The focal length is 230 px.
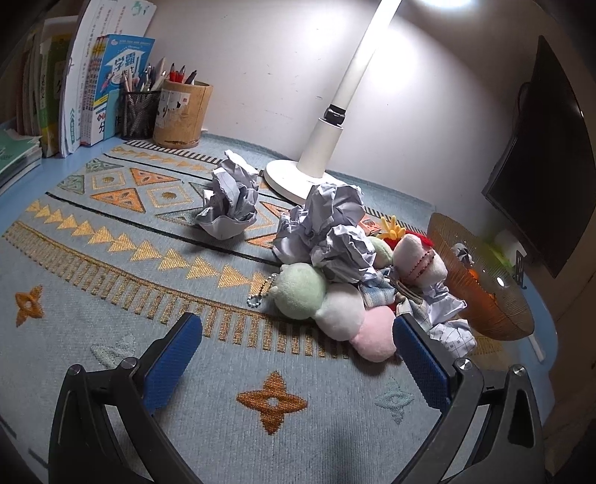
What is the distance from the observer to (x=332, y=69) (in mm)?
327

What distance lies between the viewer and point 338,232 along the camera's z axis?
170mm

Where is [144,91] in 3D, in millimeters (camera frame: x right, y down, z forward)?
(-273, -285, 272)

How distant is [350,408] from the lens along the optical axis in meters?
0.131

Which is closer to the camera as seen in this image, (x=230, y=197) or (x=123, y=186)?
(x=230, y=197)

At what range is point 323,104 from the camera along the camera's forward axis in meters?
0.374

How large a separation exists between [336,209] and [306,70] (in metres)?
0.338

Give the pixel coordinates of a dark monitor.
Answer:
[548, 167]

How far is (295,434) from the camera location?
0.107 metres

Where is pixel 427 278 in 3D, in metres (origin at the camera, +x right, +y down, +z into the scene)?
(0.130, 0.029, 0.197)

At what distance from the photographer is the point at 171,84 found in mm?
261

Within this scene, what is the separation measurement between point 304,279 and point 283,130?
13.90 inches

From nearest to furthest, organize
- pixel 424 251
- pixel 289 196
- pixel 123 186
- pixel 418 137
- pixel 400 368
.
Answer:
pixel 400 368
pixel 424 251
pixel 123 186
pixel 289 196
pixel 418 137

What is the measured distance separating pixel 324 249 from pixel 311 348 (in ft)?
0.256

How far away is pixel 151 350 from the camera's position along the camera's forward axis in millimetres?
72

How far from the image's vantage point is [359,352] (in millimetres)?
159

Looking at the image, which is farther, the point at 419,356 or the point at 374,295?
the point at 374,295

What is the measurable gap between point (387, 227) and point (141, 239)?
26.0 cm
